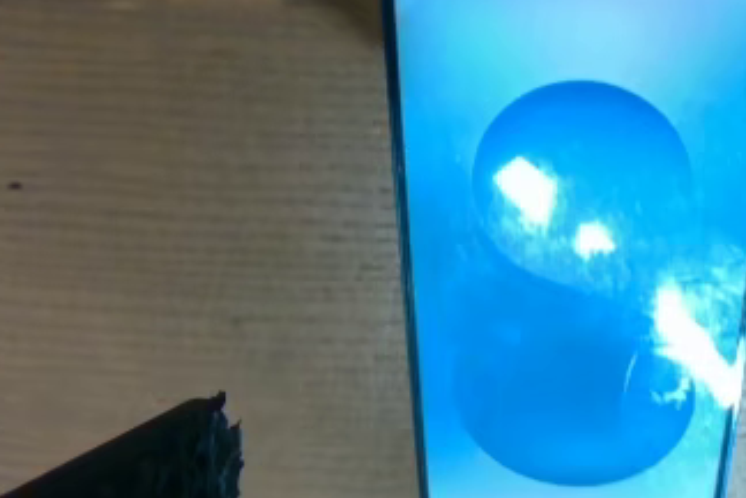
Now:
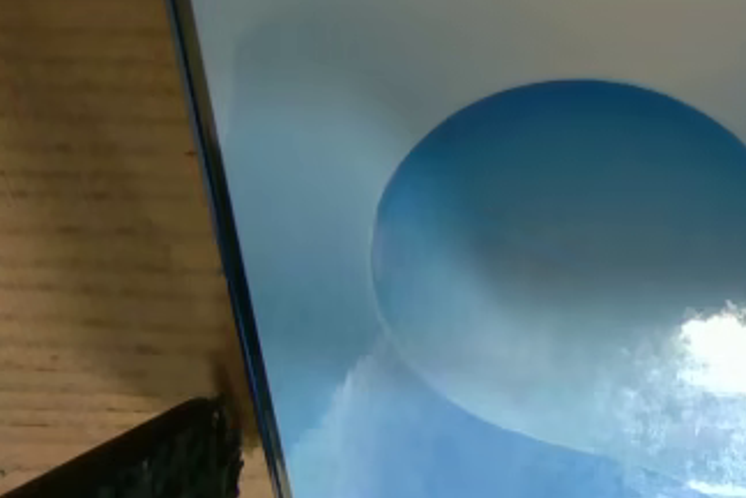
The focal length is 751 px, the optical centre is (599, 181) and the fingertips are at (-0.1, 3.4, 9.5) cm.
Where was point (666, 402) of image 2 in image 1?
[626, 258]
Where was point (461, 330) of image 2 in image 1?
[518, 212]
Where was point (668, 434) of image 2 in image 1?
[629, 279]
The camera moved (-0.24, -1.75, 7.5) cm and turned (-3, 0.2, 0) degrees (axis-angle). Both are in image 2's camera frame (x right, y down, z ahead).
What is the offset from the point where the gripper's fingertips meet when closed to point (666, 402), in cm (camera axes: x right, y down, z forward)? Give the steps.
Match in image 1: (626, 258)
Lens distortion: small
Corrected for the turn = (626, 258) rotated by (3, -0.2, 0) degrees = (623, 218)
Disparity in y = 218 - 402 = -184 px
Pixels from centre = 218 - 181 = 37 px
Depth = (focal length * move down - pixels from centre * move ahead) / disparity = (751 * (-1.75) - 37 * 7.5) / (-184) = (-1314.25 - 277.5) / (-184) = -1591.75 / (-184) = 8.7 cm
Right of the camera = (x - centre x) * depth / focal length = (666 - 599) * 8.7 / 751 = 0.8 cm
Down from the camera = (y - centre y) * depth / focal length = (402 - 181) * 8.7 / 751 = 2.6 cm
From the fingertips = (right, down, depth) - fingertips = (0.8, 2.6, 8.7) - (-0.1, 3.4, 9.5) = (0.9, -0.8, -0.8) cm
If I closed now, would that point be between the fingertips? maybe
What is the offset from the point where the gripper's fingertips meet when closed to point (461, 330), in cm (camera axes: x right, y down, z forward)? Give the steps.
Match in image 1: (518, 212)
Lens distortion: small
Corrected for the turn = (518, 212) rotated by (3, -0.2, 0) degrees = (515, 173)
Disparity in y = 173 - 330 = -157 px
Pixels from centre = 173 - 181 = -8 px
Depth = (focal length * move down - pixels from centre * move ahead) / disparity = (751 * (-1.75) - (-8) * 7.5) / (-157) = (-1314.25 - (-60)) / (-157) = -1254.25 / (-157) = 8.0 cm
Right of the camera = (x - centre x) * depth / focal length = (461 - 599) * 8.0 / 751 = -1.5 cm
Down from the camera = (y - centre y) * depth / focal length = (330 - 181) * 8.0 / 751 = 1.6 cm
From the fingertips = (right, down, depth) - fingertips = (-1.5, 1.6, 8.0) - (-0.1, 3.4, 9.5) = (-1.4, -1.8, -1.5) cm
If I closed now, would that point be between the fingertips? no
